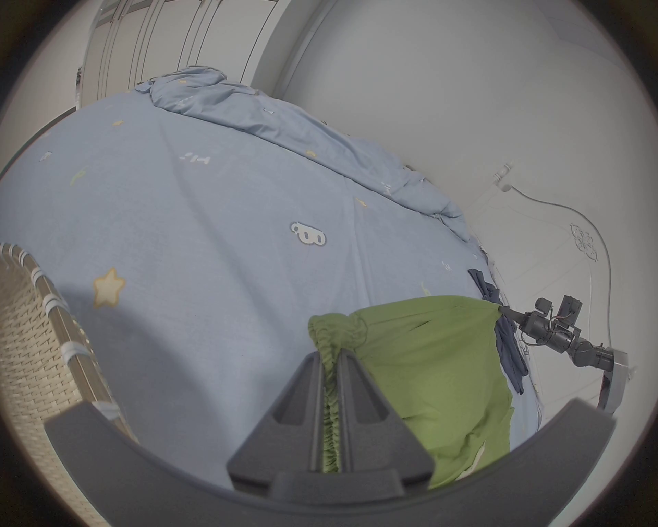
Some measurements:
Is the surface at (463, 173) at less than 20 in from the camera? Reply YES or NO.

NO

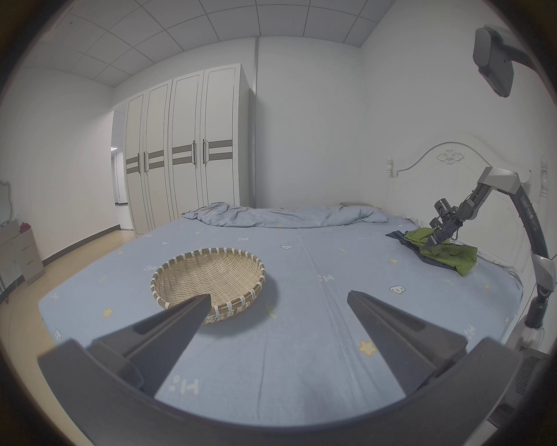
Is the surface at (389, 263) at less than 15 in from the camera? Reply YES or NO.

NO

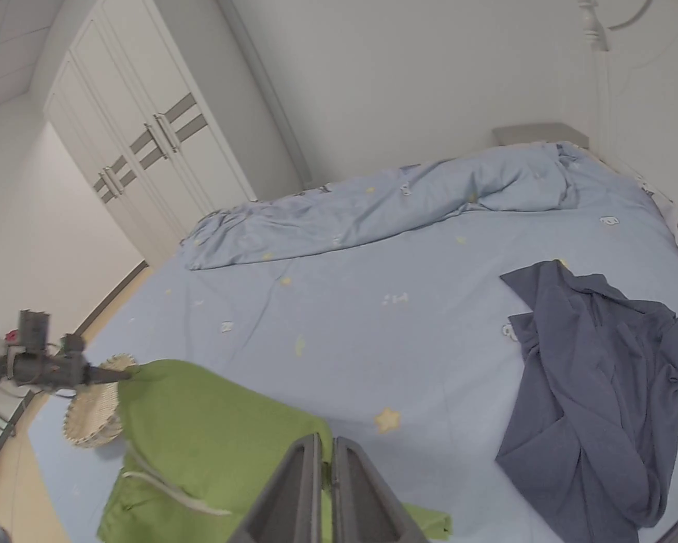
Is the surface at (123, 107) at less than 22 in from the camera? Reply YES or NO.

NO

